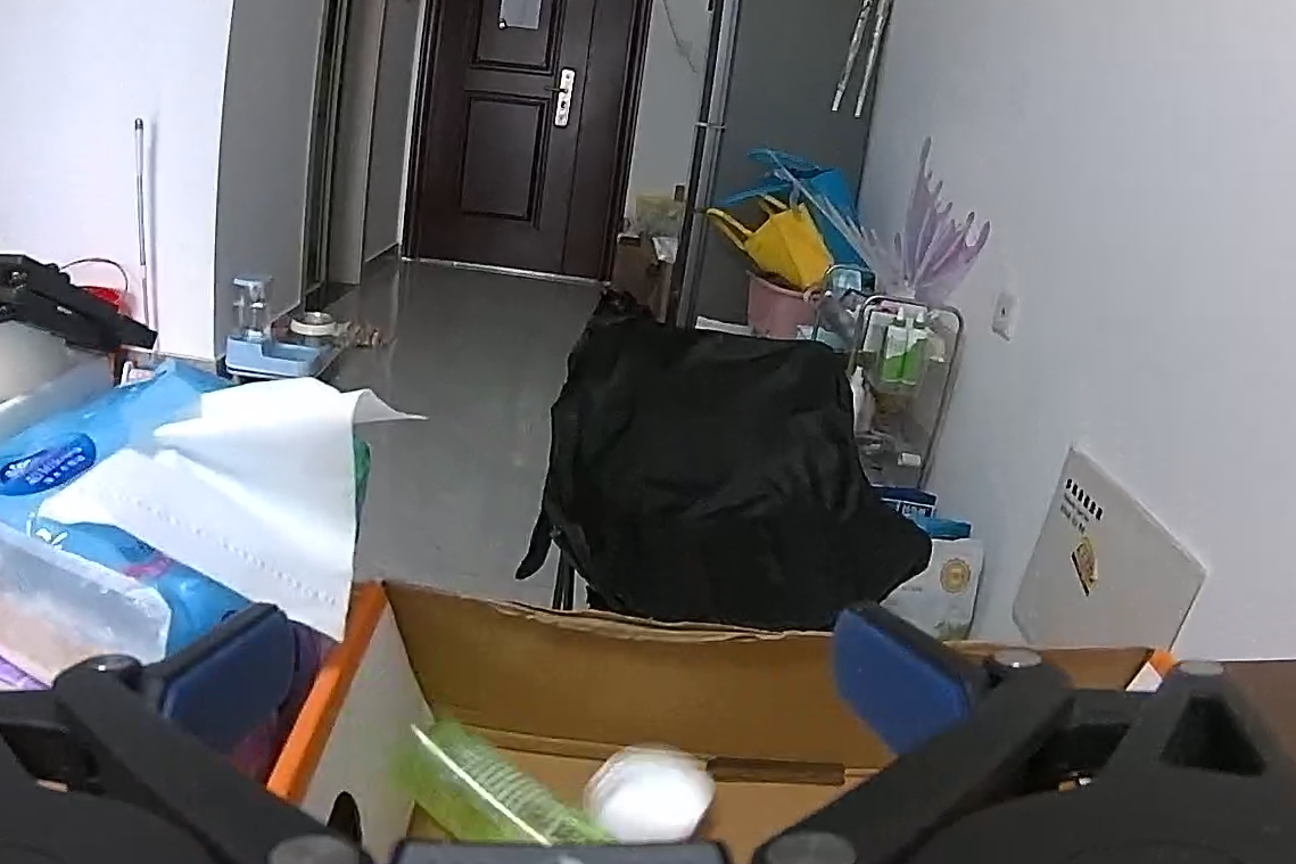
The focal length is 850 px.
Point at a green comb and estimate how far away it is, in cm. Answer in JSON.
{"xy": [490, 781], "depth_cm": 27.1}
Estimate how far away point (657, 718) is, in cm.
31.3
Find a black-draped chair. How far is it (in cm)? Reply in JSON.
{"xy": [718, 486], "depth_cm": 138.0}
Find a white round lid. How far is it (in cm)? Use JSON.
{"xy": [649, 792], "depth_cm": 27.8}
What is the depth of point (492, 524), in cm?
209.7
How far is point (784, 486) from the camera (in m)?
1.352
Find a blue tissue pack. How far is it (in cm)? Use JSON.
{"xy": [137, 529], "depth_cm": 21.4}
